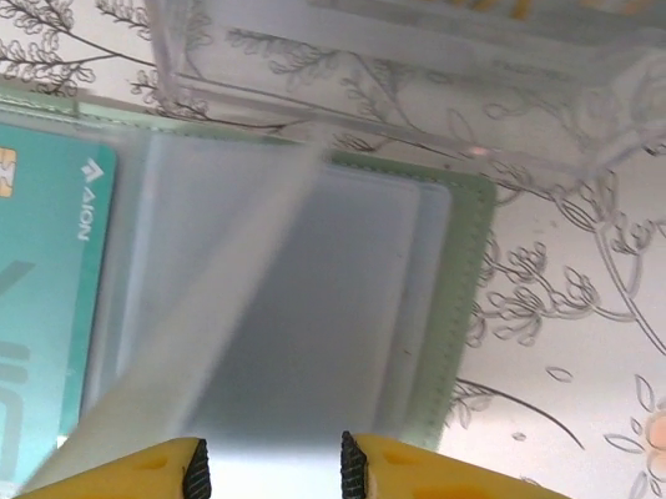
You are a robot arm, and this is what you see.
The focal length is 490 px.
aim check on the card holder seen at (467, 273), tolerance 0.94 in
nope
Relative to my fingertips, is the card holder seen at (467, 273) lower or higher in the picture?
higher
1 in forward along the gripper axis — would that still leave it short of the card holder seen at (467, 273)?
yep
